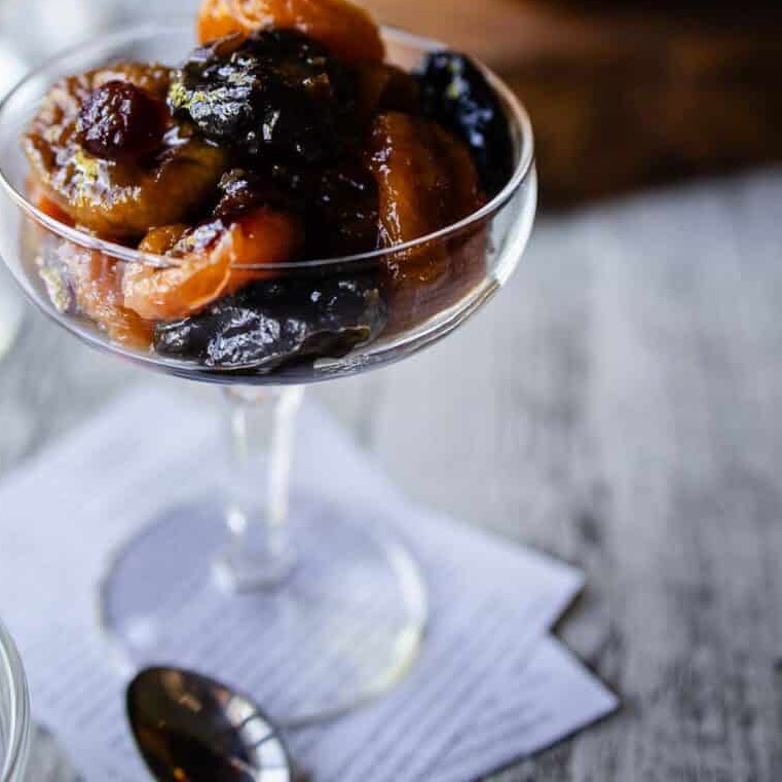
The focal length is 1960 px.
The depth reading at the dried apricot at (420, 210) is 12.8 in.
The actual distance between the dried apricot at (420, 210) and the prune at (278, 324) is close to 1.2 in.
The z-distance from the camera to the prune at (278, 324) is 12.5 in.
